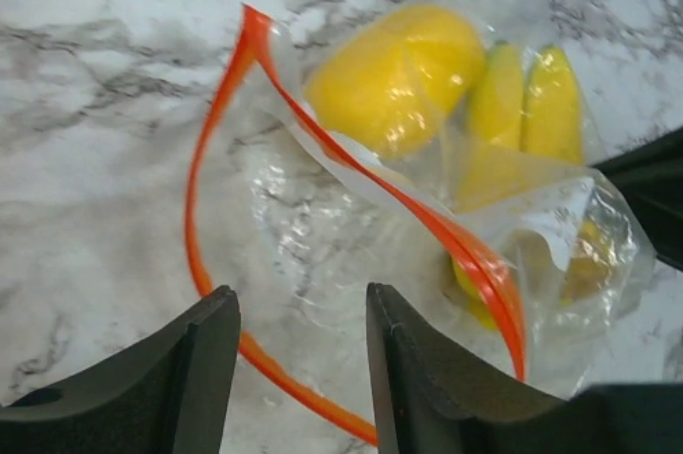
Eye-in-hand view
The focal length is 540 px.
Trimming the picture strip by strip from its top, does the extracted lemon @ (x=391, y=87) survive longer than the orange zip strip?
No.
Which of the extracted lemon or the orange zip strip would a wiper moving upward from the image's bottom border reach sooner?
The orange zip strip.
